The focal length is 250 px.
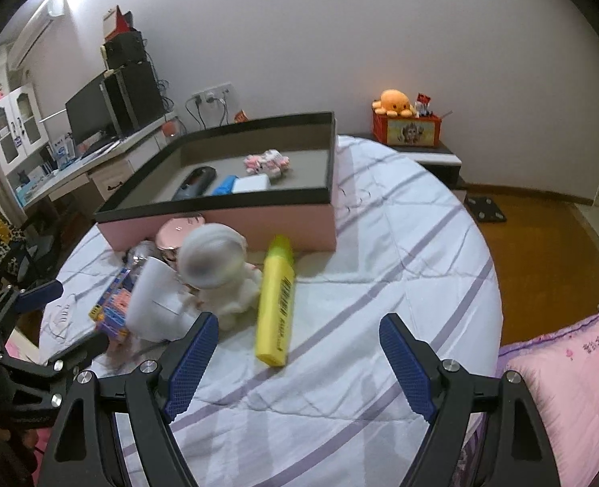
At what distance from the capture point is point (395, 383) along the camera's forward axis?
0.381 feet

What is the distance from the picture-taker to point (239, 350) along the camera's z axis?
148mm

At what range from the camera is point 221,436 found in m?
0.10

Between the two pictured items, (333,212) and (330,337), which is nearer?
(330,337)

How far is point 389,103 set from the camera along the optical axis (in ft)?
3.12

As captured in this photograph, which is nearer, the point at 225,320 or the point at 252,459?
the point at 252,459

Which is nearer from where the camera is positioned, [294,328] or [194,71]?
[294,328]

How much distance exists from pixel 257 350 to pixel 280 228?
0.10 meters

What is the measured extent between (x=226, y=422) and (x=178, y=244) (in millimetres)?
125

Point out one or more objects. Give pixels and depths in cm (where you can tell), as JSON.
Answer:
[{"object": "big yellow highlighter", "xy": [278, 302], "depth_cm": 15.3}, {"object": "pink pillow", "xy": [575, 378]}, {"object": "orange plush", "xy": [395, 102], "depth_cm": 93.6}, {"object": "rose-gold jar", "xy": [178, 232], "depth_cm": 17.6}, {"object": "pink block toy", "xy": [116, 308], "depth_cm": 14.2}, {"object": "white figurine", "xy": [218, 266], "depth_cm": 14.3}]

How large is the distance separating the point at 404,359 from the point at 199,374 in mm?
81

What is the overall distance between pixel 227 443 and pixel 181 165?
426mm

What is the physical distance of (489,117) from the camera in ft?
3.40

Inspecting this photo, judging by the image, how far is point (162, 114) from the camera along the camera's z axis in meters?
1.09

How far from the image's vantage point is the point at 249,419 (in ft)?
0.37

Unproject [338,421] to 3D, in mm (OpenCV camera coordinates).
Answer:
(21, 94, 106)

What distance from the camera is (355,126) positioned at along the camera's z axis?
4.060 ft

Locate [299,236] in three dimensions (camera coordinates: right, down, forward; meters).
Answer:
(0.000, -0.006, 0.198)
